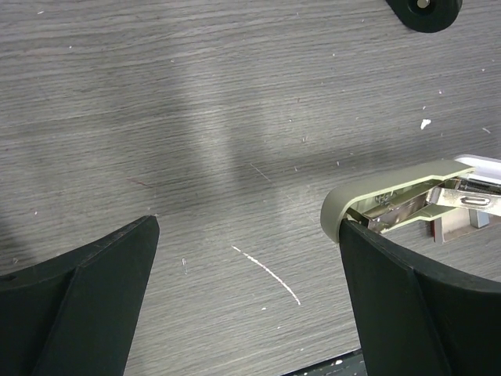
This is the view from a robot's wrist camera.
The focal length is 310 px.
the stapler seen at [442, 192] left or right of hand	right
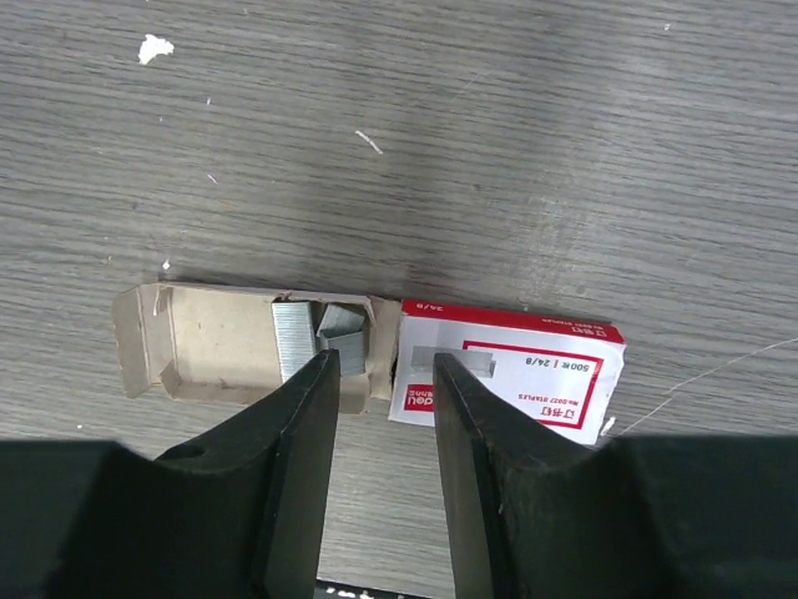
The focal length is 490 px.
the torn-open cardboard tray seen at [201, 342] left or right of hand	left
